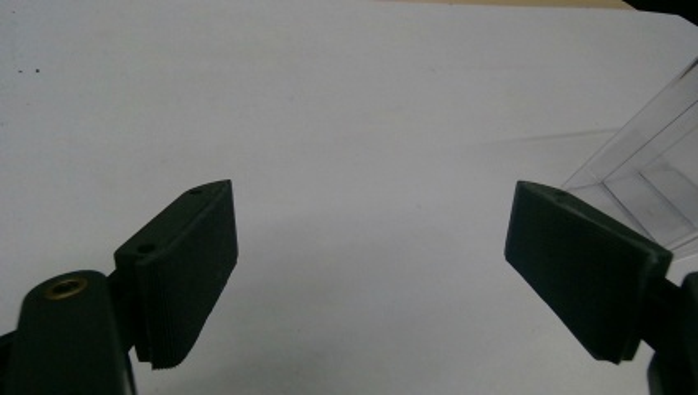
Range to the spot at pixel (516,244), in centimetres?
9.7 cm or so.
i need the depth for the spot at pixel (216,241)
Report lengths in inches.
I'd say 3.4 in.
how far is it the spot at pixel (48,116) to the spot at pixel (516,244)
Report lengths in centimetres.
About 22.5 cm, straight-line.
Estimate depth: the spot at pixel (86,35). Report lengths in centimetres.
I'd say 22.6 cm.
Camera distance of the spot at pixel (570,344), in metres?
Depth: 0.165 m.
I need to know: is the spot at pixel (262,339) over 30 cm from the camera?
no
